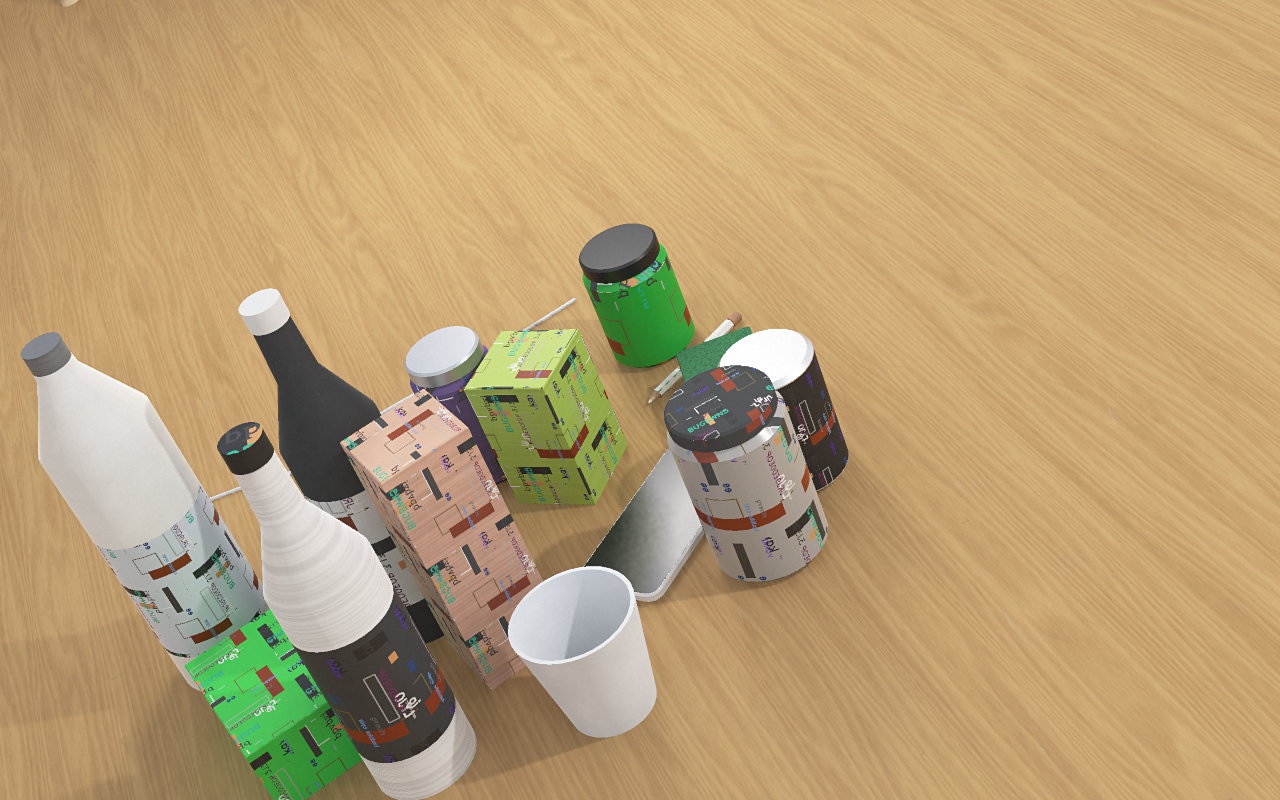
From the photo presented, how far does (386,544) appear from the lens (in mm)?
1364

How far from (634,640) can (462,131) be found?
3.168 ft

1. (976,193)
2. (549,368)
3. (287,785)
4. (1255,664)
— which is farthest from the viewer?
(976,193)

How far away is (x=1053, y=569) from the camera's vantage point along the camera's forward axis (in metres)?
1.271

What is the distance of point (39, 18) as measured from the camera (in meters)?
2.838

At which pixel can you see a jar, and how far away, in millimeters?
(745,473), 1286 millimeters

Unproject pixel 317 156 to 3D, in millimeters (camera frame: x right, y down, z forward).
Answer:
(-368, -278, 2148)

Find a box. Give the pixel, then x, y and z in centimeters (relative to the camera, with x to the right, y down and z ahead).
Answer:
(274,710), at (-25.6, 21.7, 132.0)

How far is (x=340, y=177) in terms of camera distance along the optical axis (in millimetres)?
2087

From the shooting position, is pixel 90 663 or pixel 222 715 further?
pixel 90 663

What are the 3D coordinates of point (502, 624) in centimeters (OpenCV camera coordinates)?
(-9.8, 15.9, 133.8)

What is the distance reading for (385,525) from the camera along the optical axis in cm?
133.7

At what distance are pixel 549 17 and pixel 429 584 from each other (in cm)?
109.3

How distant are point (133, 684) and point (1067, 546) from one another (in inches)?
29.03

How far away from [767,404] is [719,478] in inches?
2.39

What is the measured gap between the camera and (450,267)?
185.2cm

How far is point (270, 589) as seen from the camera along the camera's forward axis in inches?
47.18

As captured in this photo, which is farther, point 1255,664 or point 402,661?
point 402,661

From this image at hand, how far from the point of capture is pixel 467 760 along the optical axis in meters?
1.303
